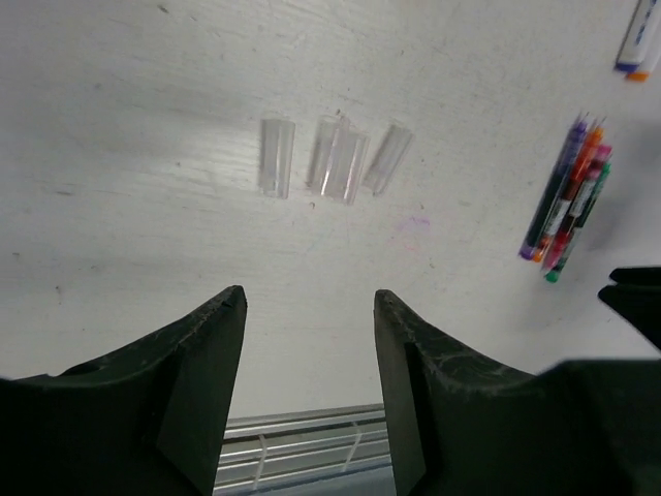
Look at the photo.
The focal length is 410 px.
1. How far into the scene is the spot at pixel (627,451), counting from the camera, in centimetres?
3.1 centimetres
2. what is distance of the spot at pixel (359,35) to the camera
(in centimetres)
20.3 centimetres
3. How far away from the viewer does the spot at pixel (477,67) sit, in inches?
9.3 inches
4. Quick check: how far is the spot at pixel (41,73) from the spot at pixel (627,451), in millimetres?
212 millimetres
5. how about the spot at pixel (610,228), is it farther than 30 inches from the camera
no
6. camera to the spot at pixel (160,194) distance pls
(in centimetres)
20.8 centimetres
